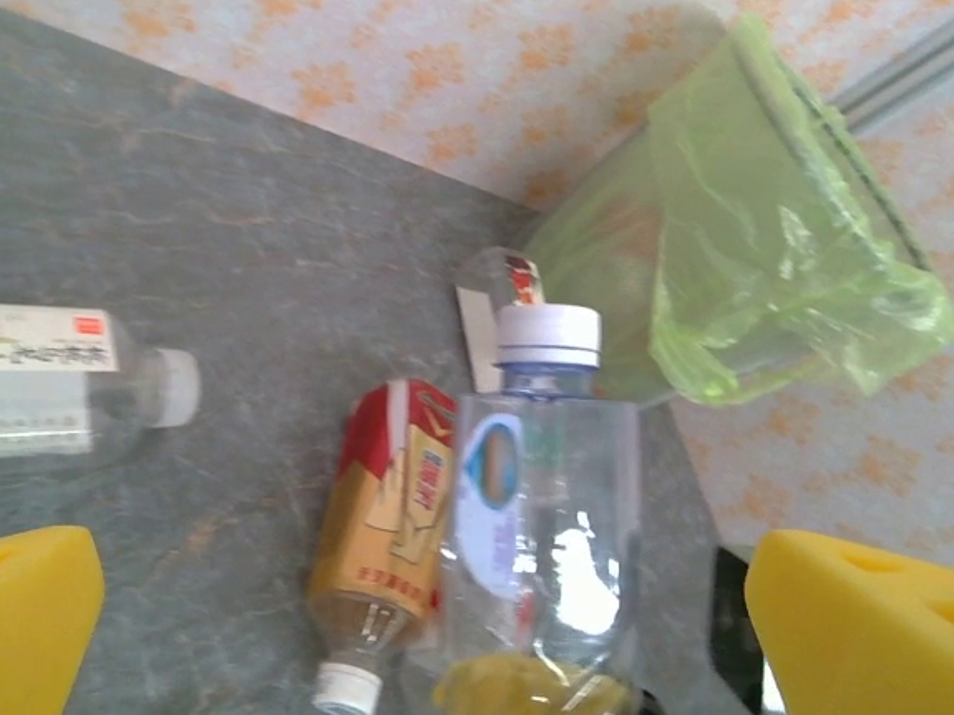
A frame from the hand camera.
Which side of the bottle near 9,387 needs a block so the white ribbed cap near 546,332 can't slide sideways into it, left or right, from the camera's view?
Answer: Right
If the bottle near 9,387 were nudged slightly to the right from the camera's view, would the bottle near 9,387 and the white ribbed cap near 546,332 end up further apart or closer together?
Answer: Closer together
